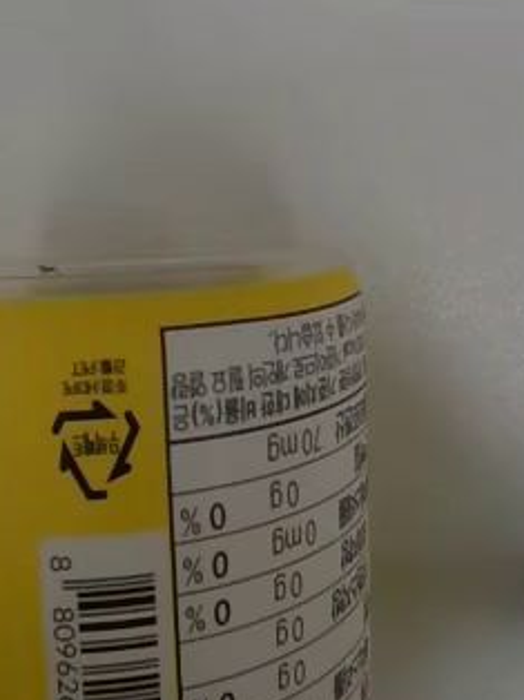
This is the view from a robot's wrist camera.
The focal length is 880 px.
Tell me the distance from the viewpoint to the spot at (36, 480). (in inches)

2.9

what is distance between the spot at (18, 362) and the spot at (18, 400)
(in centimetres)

0.3

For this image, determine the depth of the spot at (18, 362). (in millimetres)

73

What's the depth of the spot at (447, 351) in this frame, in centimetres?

13.4

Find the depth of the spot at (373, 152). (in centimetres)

13.1

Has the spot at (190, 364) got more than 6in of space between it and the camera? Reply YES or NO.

NO

